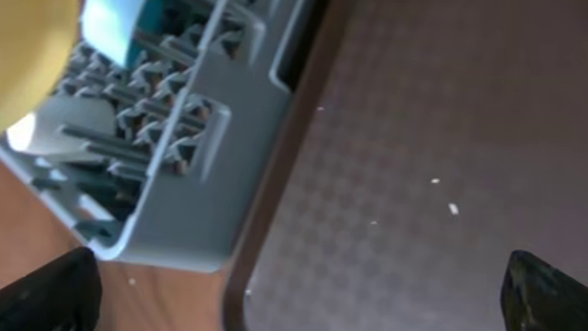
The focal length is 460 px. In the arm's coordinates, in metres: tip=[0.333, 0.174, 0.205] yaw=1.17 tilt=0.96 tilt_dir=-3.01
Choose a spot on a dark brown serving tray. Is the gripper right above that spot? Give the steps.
Dark brown serving tray: pixel (521, 117)
Going straight down, the gripper lands at: (520, 293)
Gap right in the picture ≈ 0.015 m
Gap up in the picture ≈ 0.100 m
Picture right, in the arm's axes = (cos(yaw), sin(yaw)) = (cos(1.17), sin(1.17)) = (0.390, 0.921)
Picture up, in the arm's axes = (-sin(yaw), cos(yaw)) = (-0.921, 0.390)
Move = gap right * picture right + gap up * picture up = 0.015 * (0.390, 0.921) + 0.100 * (-0.921, 0.390) = (-0.086, 0.053) m
Target = tip + move = (0.333, 0.174) + (-0.086, 0.053) = (0.247, 0.227) m
Distance to move = sqrt((-0.086)^2 + 0.053^2) = 0.101 m
Lined up (within 0.02 m)? 0.101 >= 0.02, so no
